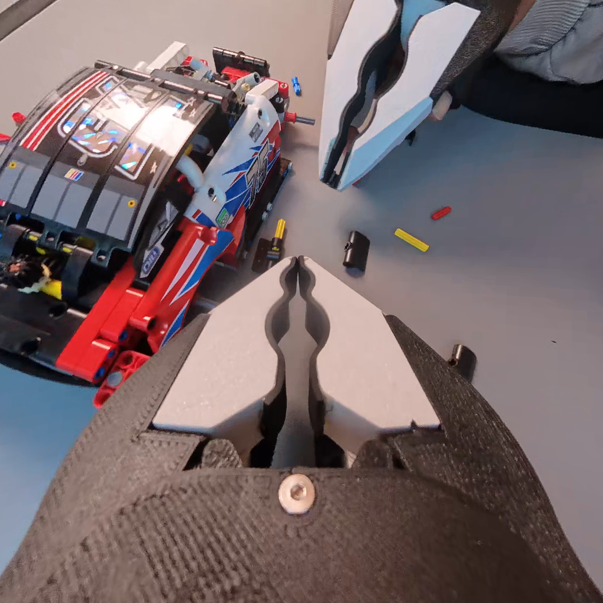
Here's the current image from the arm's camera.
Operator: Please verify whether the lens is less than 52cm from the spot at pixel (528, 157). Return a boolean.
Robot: True
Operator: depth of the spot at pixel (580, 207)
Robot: 21.9cm
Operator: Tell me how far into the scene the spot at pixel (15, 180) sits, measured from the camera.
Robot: 12.5cm
